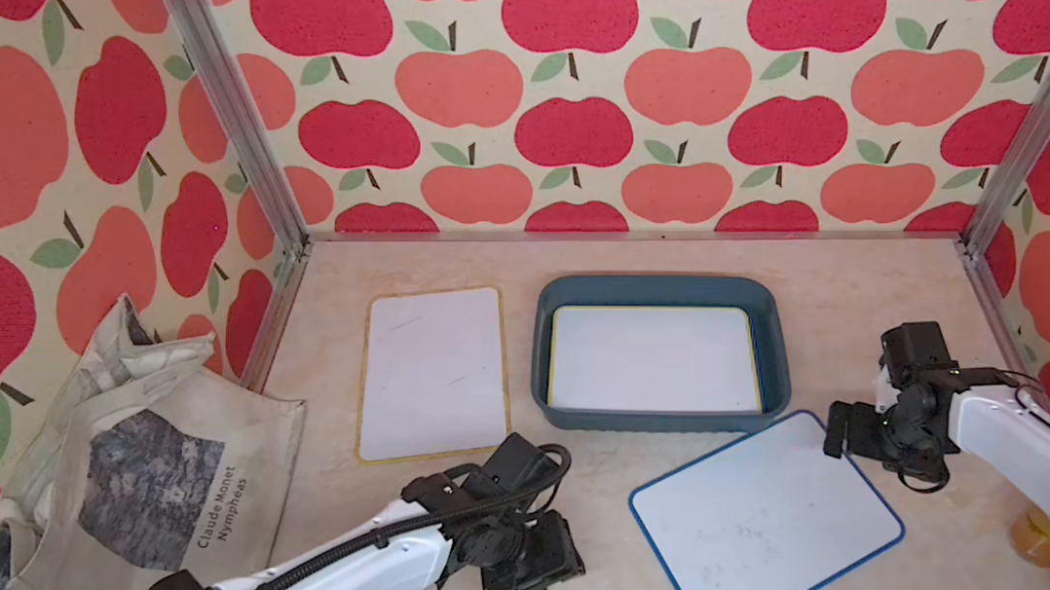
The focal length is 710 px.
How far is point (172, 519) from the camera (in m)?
0.837
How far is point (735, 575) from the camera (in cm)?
86.7
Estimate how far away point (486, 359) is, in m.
1.076
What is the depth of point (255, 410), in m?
0.974
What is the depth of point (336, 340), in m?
1.108
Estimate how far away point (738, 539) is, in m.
0.895
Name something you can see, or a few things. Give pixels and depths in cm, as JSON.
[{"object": "dark teal storage box", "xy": [637, 354], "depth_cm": 105.1}]
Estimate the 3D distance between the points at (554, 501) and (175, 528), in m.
0.466
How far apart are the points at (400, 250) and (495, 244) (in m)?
0.160
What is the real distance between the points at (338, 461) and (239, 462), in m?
0.120
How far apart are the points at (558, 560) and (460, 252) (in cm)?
62.5
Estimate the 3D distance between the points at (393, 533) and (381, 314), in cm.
61.9
